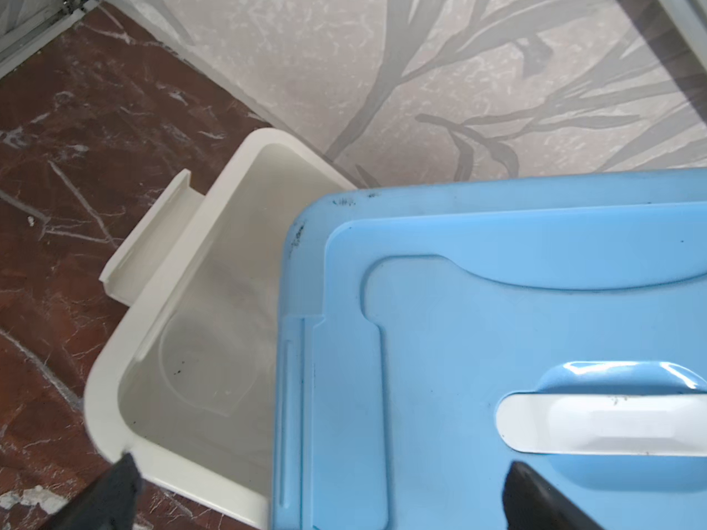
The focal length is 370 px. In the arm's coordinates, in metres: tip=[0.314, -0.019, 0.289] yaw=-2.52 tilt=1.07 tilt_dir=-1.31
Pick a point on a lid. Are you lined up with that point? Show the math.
Lid: pixel (595, 286)
Going straight down, the gripper lands at: (188, 489)
Gap right in the picture ~ 0.129 m
Gap up in the picture ~ 0.074 m
Picture right, in the arm's axes = (cos(yaw), sin(yaw)) = (cos(-2.52), sin(-2.52)) = (-0.813, -0.582)
Picture up, in the arm's axes = (-sin(yaw), cos(yaw)) = (0.582, -0.813)
Move = gap right * picture right + gap up * picture up = 0.129 * (-0.813, -0.582) + 0.074 * (0.582, -0.813) = (-0.062, -0.135) m
New position = tip + move = (0.314, -0.019) + (-0.062, -0.135) = (0.252, -0.154) m
Length of the move = sqrt((-0.062)**2 + (-0.135)**2) = 0.149 m
Lined up (within 0.02 m)? 0.149 >= 0.02, so no
